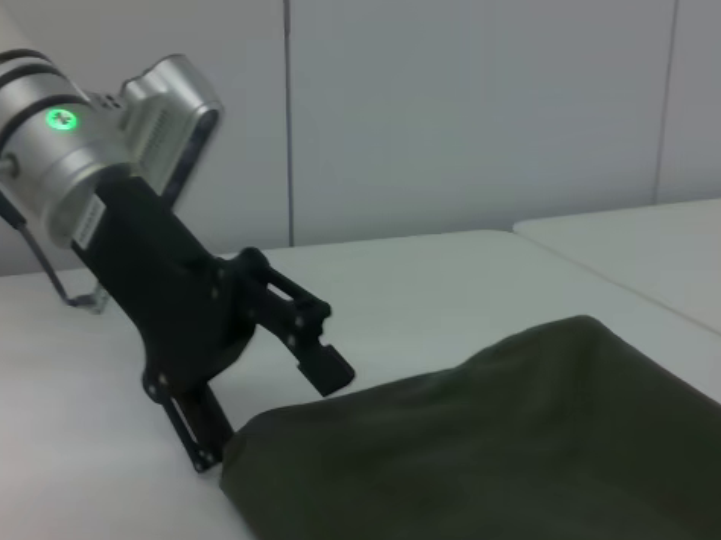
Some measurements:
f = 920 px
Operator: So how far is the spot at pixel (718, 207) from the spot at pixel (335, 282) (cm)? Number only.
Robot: 44.9
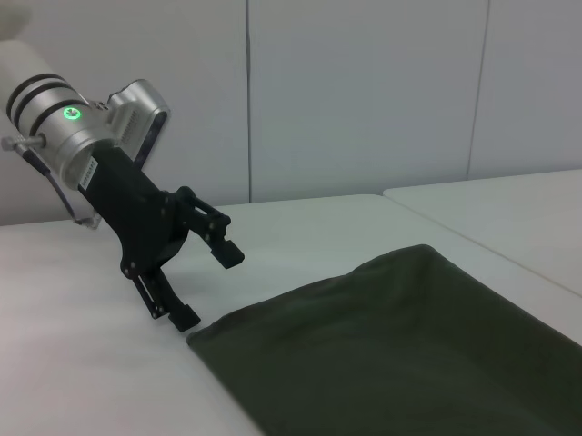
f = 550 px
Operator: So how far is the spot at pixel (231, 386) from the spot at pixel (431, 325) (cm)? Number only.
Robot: 17.6
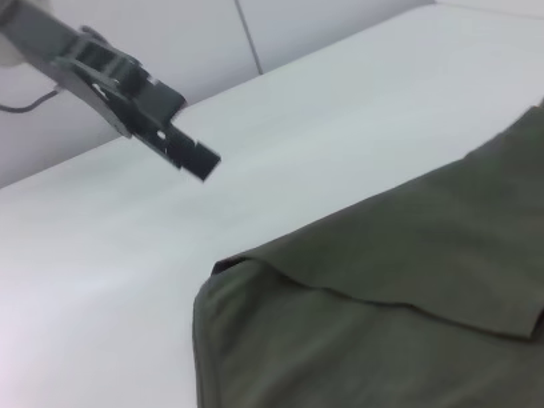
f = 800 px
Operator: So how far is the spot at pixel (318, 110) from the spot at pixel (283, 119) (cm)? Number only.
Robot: 3.1
